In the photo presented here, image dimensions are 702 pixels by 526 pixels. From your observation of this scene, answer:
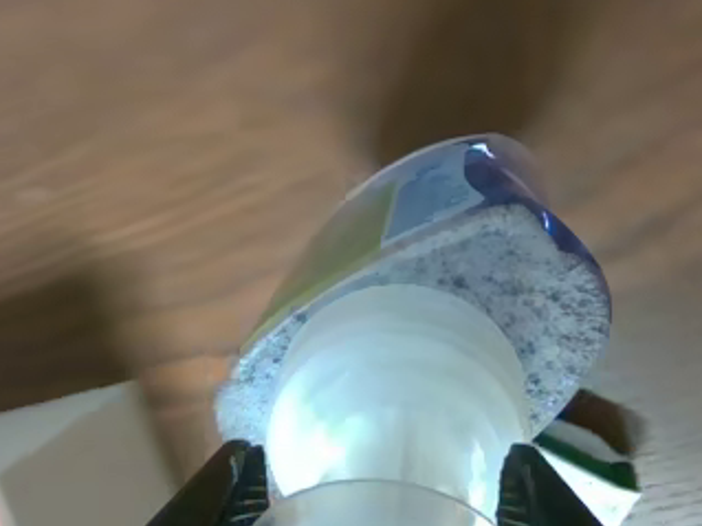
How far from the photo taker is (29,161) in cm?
32.1

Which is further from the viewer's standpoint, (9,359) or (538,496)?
(9,359)

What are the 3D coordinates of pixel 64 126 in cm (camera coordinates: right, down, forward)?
(-12.4, -6.0, 31.2)

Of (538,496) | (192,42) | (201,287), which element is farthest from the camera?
(201,287)

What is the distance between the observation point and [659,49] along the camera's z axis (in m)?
0.240

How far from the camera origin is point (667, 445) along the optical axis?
0.272 m

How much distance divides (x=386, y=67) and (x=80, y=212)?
6.00 inches

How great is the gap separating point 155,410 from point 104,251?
76 mm

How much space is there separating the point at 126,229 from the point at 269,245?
0.067 metres

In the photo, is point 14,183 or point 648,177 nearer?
point 648,177

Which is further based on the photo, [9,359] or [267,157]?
[9,359]

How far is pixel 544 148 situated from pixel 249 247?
12.6 centimetres

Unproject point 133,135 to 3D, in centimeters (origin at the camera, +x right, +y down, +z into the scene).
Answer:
(-9.2, -5.4, 30.4)

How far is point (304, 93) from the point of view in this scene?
0.279 meters

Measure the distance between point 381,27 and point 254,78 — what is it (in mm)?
55

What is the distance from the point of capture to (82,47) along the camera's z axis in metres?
0.301

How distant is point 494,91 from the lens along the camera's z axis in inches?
10.21

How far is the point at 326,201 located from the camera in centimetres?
28.7

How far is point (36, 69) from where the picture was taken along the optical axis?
30.9cm

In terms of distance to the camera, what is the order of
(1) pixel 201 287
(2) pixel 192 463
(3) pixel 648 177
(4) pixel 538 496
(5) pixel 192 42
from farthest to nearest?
1. (2) pixel 192 463
2. (1) pixel 201 287
3. (5) pixel 192 42
4. (3) pixel 648 177
5. (4) pixel 538 496

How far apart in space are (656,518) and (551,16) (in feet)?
0.647

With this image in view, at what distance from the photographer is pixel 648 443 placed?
27.4cm

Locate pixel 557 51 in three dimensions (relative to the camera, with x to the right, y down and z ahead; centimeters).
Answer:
(7.4, -7.5, 25.0)
